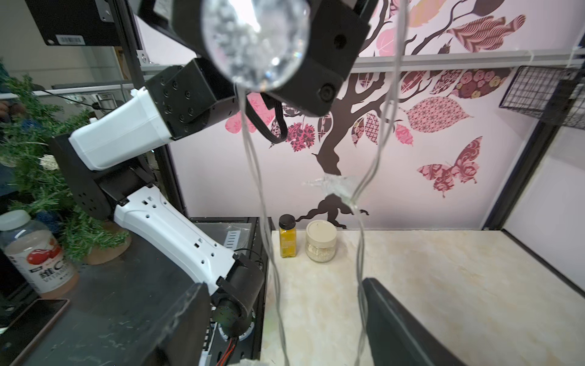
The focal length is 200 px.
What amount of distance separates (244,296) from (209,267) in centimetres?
7.0

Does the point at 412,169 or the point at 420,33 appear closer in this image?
the point at 420,33

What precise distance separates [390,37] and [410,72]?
0.309ft

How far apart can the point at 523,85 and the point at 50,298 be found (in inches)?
46.00

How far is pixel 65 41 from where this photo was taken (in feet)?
1.671

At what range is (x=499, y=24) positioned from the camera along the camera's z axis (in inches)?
17.83

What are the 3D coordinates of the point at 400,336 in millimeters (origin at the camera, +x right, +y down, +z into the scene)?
(35, 45, 61)

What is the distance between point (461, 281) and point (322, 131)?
19.05 inches

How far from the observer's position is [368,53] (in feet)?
1.592

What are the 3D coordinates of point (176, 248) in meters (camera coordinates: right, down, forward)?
(-0.163, 0.101, 0.309)

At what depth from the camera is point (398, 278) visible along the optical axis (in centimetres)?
50.5

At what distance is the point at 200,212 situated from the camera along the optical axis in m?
0.702

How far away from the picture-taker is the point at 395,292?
0.473m

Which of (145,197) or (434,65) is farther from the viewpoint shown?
(434,65)

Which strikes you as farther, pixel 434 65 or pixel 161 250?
pixel 434 65

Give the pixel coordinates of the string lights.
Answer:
[338,186]

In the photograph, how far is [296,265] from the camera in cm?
54.1

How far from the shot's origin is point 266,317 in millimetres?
432
